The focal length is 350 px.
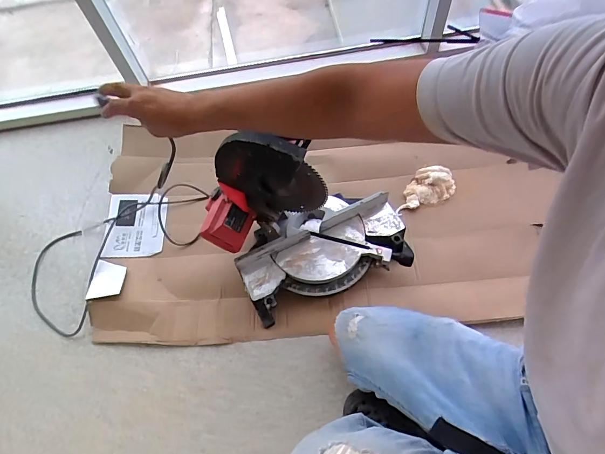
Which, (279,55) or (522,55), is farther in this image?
(279,55)

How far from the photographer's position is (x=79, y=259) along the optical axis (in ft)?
3.446

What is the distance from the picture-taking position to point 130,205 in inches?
41.21

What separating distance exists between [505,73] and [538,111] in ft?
0.136

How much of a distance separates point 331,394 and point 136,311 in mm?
537

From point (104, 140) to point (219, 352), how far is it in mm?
835

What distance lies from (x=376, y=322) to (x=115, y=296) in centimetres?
66.3

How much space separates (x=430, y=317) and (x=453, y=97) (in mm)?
464

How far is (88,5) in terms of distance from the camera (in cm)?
99.7

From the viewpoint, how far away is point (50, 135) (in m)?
1.230

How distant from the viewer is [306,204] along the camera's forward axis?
780 mm

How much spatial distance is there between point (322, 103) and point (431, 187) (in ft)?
2.116

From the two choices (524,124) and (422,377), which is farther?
(422,377)

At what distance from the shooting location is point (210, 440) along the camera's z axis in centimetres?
79.7

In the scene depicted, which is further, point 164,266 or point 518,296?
point 164,266

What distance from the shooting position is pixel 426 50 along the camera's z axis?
44.04 inches

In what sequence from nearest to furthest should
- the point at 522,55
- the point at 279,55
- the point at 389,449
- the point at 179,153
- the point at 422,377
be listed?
the point at 522,55 < the point at 389,449 < the point at 422,377 < the point at 179,153 < the point at 279,55

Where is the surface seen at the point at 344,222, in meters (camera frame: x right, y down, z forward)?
(0.110, -0.011, 0.931)

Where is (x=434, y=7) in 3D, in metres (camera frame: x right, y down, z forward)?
(0.389, -0.649, 1.043)

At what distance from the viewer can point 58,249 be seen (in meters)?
1.068

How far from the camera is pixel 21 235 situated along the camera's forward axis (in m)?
1.060

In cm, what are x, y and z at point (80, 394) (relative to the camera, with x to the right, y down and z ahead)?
(-53.6, 40.4, 85.1)

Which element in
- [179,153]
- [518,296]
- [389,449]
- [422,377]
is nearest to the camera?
[389,449]
